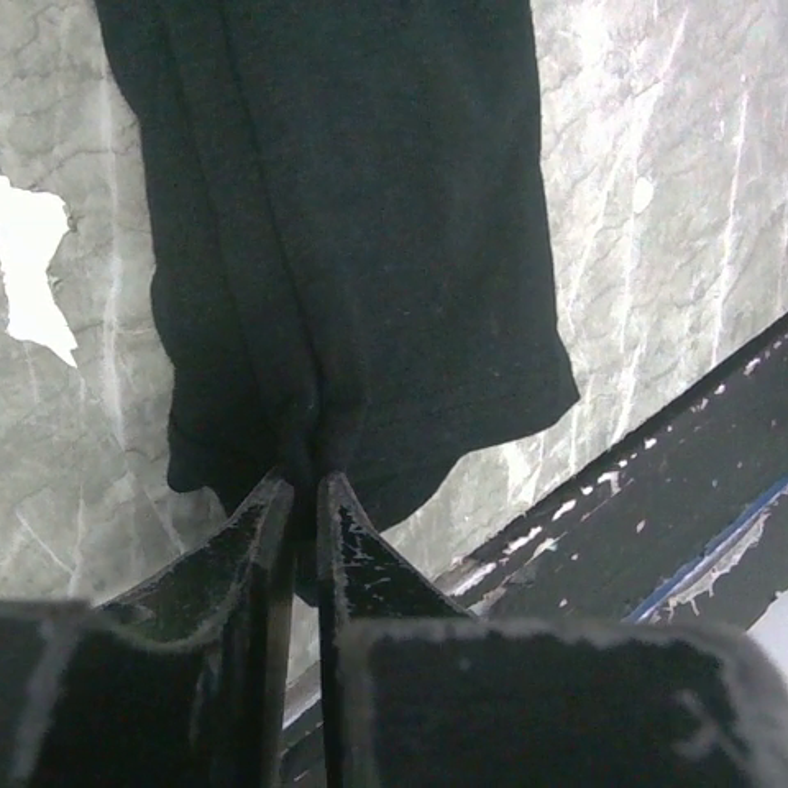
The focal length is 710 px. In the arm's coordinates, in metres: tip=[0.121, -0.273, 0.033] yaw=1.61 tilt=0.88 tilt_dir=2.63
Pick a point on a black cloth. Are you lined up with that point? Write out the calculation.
Black cloth: pixel (340, 115)
Where the gripper would land, going straight down: (259, 457)
Error right in the picture ≈ 0.015 m
Error up in the picture ≈ 0.077 m
Picture right, in the arm's axes = (cos(yaw), sin(yaw)) = (cos(1.61), sin(1.61)) = (-0.039, 0.999)
Picture up, in the arm's axes = (-sin(yaw), cos(yaw)) = (-0.999, -0.039)
Move = error right × picture right + error up × picture up = 0.015 × (-0.039, 0.999) + 0.077 × (-0.999, -0.039) = (-0.078, 0.012) m
Target = tip + move = (0.121, -0.273) + (-0.078, 0.012) = (0.043, -0.261) m
Length of the move = √((-0.078)² + 0.012²) = 0.079 m
Lined up (within 0.02 m)? 0.079 ≥ 0.02, so no
